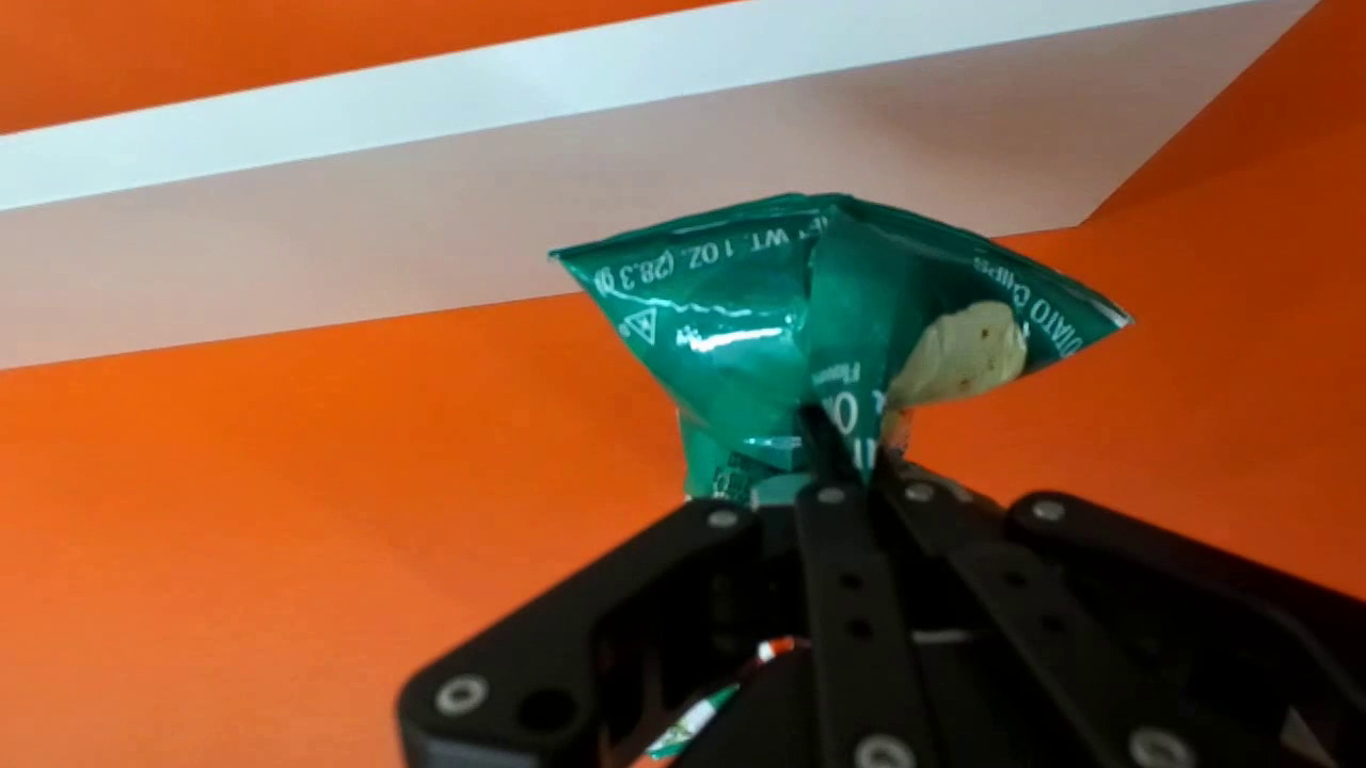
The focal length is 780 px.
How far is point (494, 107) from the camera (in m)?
0.232
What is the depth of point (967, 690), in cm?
8.8
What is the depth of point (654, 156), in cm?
26.4
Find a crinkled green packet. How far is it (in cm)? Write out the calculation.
Pixel: (790, 300)
Edges: (819, 195), (878, 444)
Apparent size = √((878 − 819)² + (444 − 195)²) = 256 px
True size ≈ 5.0 cm
Distance = focal length × true size ÷ apparent size = 780 × 5.0 ÷ 256 = 15.2 cm
